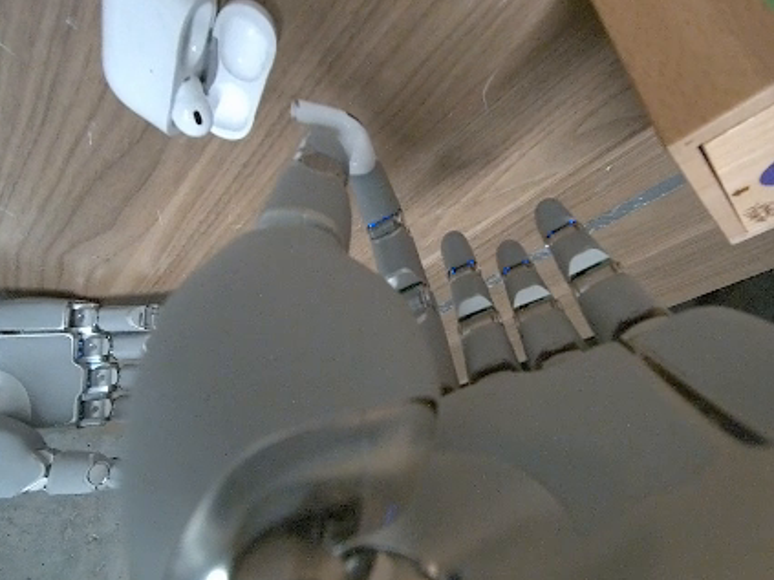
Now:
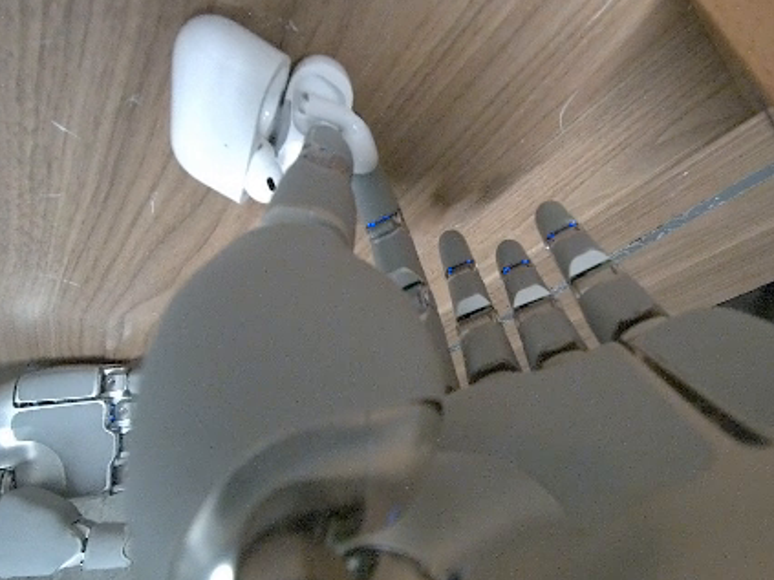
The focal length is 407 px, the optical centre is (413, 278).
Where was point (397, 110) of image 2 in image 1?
[328, 67]
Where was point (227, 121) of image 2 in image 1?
[153, 47]
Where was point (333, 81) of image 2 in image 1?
[259, 26]
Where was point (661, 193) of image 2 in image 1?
[587, 185]
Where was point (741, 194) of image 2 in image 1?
[663, 197]
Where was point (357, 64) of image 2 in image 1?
[286, 15]
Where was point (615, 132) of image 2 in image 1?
[537, 117]
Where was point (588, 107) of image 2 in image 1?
[509, 88]
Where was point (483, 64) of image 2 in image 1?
[407, 32]
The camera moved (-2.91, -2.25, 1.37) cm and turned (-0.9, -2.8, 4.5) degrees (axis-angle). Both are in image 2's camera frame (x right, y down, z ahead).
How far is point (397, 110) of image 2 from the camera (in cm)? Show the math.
In image 1: (328, 67)
Lens distortion: small, but non-square pixels can throw off triangulation
Depth ≈ 16.8 cm
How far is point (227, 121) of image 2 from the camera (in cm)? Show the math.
In image 1: (153, 47)
Lens distortion: small, but non-square pixels can throw off triangulation
Depth ≈ 13.0 cm
